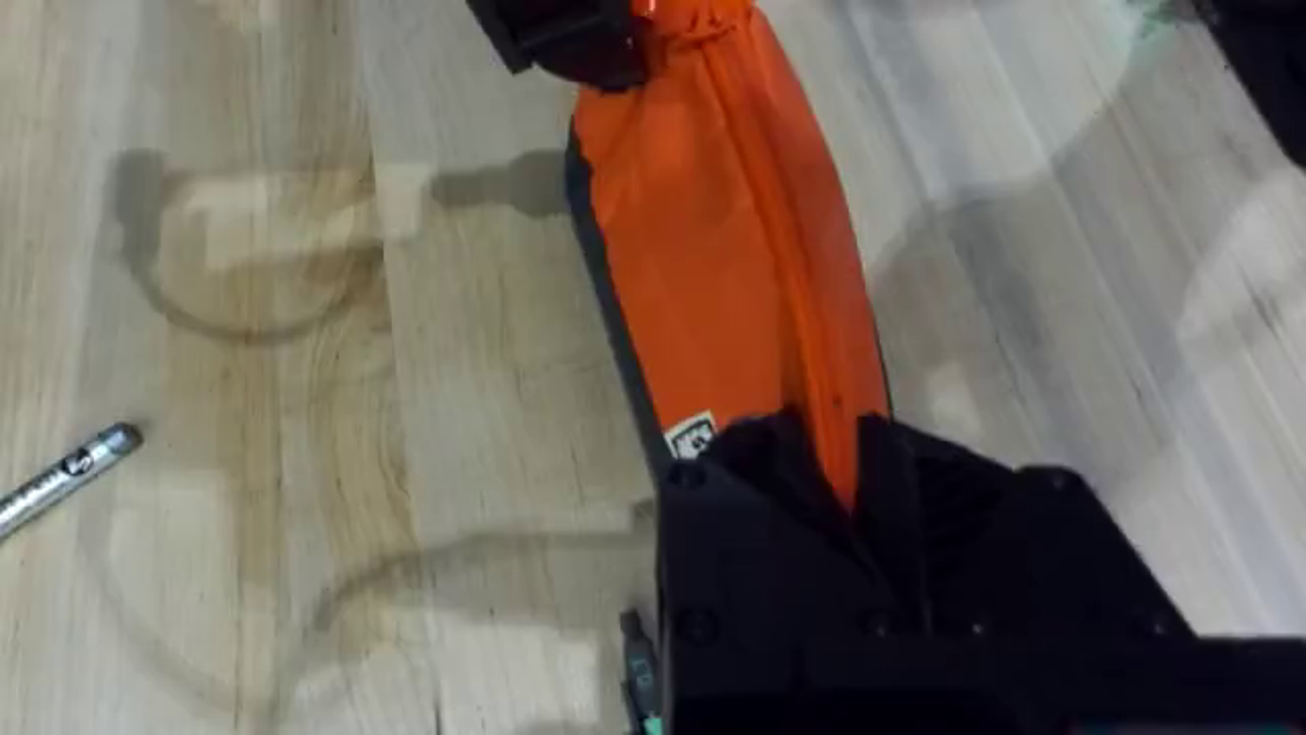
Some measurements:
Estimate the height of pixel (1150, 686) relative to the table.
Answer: Approx. 18.3cm
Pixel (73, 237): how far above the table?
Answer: Approx. 0.0cm
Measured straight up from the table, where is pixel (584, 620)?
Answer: Approx. 0.0cm
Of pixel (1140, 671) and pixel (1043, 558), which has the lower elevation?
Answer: Pixel (1043, 558)
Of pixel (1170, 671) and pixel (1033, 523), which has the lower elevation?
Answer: Pixel (1033, 523)
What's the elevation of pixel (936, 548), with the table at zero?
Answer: Approx. 14.6cm
